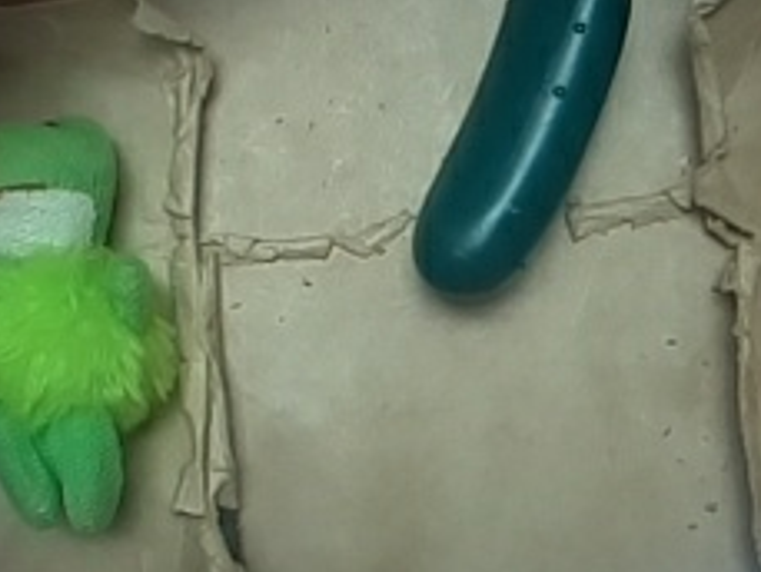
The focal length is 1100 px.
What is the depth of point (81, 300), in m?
0.192
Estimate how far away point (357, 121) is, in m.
0.221
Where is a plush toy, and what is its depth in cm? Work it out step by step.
Location: (44, 344)
Edges: (29, 126), (56, 524)
Span in the image = sqrt((56 - 29)^2 + (524 - 126)^2) = 399 px
Physical span ≈ 7.2 cm
Depth = focal length * physical span / span in the image = 1100 * 7.2 / 399 = 19.8 cm
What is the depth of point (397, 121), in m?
0.221
